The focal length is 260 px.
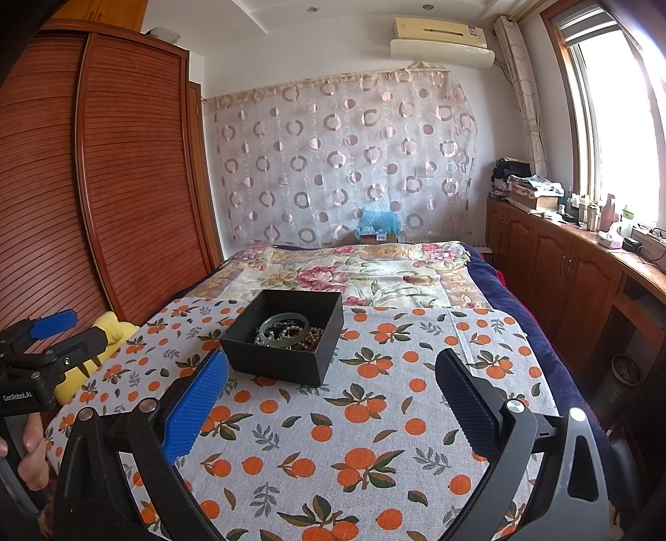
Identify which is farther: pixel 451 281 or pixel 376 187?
pixel 376 187

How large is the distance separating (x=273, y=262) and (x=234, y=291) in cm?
38.8

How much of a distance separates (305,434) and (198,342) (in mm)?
249

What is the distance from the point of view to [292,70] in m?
1.639

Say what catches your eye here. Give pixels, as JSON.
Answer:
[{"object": "bangle", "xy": [285, 328]}]

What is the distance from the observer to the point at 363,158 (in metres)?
1.915

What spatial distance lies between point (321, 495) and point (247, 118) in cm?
243.9

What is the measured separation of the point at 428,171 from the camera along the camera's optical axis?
1.852m

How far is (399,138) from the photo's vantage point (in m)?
1.789

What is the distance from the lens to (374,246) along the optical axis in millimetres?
1486

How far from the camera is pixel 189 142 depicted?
3.696ft

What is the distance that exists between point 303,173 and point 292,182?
121 millimetres

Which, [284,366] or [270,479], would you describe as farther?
[284,366]

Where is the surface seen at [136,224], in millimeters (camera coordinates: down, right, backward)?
(-245, -845, -856)

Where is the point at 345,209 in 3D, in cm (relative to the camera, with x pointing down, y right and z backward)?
(-60.4, 11.8, -211.4)

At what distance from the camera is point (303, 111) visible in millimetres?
1785

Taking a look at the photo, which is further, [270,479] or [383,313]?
[383,313]

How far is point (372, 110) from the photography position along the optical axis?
5.634ft
